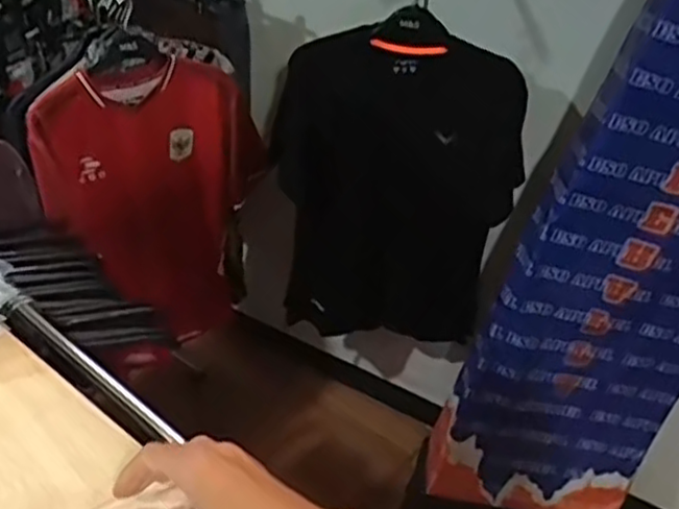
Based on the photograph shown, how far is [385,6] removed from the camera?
160.5 cm

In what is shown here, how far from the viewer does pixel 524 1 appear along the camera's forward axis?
4.599ft

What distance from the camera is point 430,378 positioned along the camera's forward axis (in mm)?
1814

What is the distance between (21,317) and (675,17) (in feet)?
3.186

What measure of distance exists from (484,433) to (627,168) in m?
0.597

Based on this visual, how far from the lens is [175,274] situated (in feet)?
4.985

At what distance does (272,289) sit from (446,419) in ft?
1.808

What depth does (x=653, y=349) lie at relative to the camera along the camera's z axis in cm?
136.8

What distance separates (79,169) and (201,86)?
0.885 feet

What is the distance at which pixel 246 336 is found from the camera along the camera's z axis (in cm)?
194.5

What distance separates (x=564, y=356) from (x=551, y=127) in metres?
0.444

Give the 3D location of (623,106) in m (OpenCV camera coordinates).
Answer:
(0.441, -0.229, 1.129)

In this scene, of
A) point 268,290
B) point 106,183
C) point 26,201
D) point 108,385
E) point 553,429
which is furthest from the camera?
point 268,290

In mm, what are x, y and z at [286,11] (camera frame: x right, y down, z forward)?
(-124, -564, 1690)

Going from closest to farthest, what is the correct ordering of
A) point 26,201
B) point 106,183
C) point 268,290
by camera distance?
point 26,201, point 106,183, point 268,290

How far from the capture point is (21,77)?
1469 mm

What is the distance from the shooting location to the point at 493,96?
132.3 centimetres

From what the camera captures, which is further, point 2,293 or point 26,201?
point 26,201

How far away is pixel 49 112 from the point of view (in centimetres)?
118.7

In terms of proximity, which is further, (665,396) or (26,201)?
(665,396)

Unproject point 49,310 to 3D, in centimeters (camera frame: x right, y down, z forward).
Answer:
(-42.5, 8.2, 106.5)

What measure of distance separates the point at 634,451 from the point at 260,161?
967 millimetres

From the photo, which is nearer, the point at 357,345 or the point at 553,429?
the point at 553,429
